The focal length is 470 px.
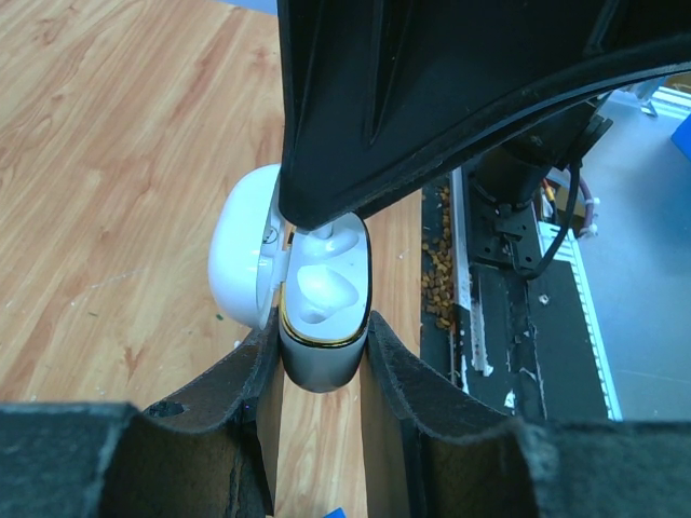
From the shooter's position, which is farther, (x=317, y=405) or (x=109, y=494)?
(x=317, y=405)

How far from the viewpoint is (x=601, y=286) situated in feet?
1.467

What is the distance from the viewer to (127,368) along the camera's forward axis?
30.5 centimetres

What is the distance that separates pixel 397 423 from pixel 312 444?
0.252m

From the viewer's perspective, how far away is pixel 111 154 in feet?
1.356

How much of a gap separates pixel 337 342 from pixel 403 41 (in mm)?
66

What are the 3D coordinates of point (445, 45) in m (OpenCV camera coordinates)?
(0.019, -0.041, 0.091)

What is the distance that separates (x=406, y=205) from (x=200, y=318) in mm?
225

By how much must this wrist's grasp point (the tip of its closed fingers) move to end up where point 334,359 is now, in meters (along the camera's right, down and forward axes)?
(0.004, 0.005, -0.041)

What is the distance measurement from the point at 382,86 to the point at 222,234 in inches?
1.86

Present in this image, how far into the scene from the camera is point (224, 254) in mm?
100

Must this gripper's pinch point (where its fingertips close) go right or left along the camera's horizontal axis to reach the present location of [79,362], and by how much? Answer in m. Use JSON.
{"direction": "left", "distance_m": 0.170}

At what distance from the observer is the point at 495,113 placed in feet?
0.283

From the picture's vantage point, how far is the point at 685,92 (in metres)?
0.727

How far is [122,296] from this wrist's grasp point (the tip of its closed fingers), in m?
0.244

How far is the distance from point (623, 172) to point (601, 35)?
584mm

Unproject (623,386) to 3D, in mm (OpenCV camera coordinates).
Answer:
(225, 104, 382)

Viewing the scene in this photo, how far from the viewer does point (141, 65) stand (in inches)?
19.63

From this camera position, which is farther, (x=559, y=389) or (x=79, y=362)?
(x=559, y=389)

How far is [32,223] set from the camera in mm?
354

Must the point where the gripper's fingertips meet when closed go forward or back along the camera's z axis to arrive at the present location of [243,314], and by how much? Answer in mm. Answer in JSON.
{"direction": "back", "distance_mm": 48}

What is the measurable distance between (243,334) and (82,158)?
224mm

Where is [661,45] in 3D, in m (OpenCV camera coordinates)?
(0.044, -0.029, 0.066)

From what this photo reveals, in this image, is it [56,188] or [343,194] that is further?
[56,188]

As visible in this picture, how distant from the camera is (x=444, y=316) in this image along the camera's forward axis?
0.406 meters

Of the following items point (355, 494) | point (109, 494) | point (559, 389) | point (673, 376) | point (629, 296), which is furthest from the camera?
point (629, 296)

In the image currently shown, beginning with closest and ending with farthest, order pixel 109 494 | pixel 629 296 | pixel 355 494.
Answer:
pixel 109 494 → pixel 355 494 → pixel 629 296
